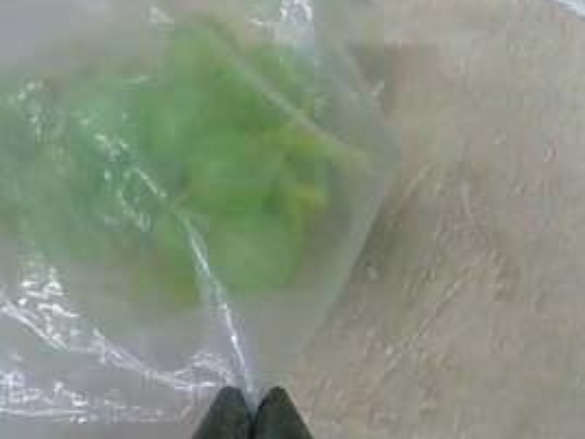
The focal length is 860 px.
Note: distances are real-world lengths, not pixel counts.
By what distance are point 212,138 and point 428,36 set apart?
5.9 cm

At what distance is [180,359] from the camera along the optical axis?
0.204 metres

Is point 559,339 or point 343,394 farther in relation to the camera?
point 343,394

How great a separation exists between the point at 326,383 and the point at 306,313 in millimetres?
20

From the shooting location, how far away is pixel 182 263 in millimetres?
202

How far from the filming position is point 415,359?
0.211 meters

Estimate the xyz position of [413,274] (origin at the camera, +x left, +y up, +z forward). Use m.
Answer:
(-0.030, -0.014, 0.213)

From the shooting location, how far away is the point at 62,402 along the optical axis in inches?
8.49

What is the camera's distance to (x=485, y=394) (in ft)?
0.668

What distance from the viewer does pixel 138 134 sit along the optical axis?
0.208 meters

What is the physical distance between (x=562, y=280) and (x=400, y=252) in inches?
1.55

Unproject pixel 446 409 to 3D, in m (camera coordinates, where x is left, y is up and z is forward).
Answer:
(-0.037, -0.046, 0.207)

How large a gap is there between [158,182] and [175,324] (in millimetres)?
34

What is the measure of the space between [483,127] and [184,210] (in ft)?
0.241

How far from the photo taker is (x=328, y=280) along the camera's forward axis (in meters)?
0.215

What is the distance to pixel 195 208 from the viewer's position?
20.2 cm

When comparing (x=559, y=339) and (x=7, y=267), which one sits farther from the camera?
(x=7, y=267)

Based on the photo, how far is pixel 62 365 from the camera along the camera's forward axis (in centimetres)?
21.5

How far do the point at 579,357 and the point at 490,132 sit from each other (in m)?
0.056

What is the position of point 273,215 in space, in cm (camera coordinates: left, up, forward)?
(0.5, 0.1, 20.3)
